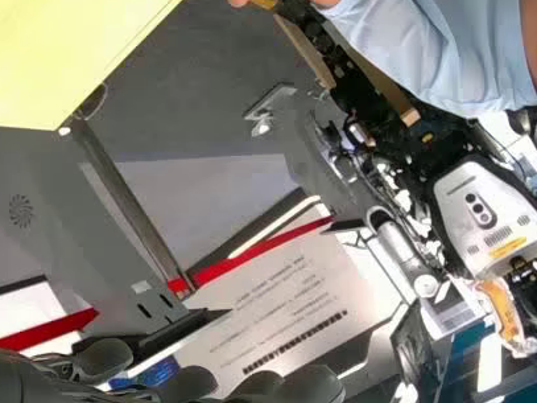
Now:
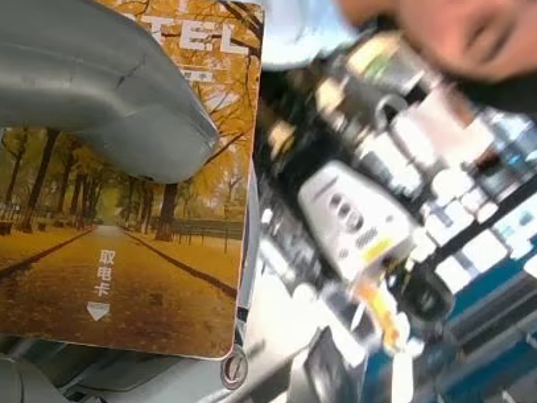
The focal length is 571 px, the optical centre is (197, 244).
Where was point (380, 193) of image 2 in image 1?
[518, 196]
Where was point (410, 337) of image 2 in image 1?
[529, 334]
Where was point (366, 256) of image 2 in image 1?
[494, 254]
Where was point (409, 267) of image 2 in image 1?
[536, 268]
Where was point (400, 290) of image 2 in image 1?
[523, 287]
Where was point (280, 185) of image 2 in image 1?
[413, 175]
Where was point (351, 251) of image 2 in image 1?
[480, 248]
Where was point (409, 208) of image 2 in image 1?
out of view
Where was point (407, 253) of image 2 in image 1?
out of view
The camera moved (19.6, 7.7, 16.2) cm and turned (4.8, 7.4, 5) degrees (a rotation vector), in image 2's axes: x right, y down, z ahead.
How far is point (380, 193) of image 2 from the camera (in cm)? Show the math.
Match in image 1: (518, 196)
Lens distortion: small
Without the rotation = (518, 196) rotated by (-4.8, -7.4, -5) degrees = (423, 222)
Parallax in x = 423 - 380 = 43 px
Pixels from centre = 423 - 197 = 226 px
Depth = (focal length * move right - pixels from centre * move ahead) / parallax = (571 * 19.6 - 226 * 16.2) / 43 = (11191.6 - 3661.2) / 43 = 7530.4 / 43 = 175.1 cm
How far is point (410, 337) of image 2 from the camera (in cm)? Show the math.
Match in image 1: (529, 334)
Lens distortion: small
Without the rotation = (529, 334) rotated by (-4.8, -7.4, -5) degrees = (449, 351)
Parallax in x = 449 - 410 = 39 px
Pixels from centre = 449 - 197 = 252 px
Depth = (focal length * move right - pixels from centre * move ahead) / parallax = (571 * 19.6 - 252 * 16.2) / 39 = (11191.6 - 4082.4) / 39 = 7109.2 / 39 = 182.3 cm
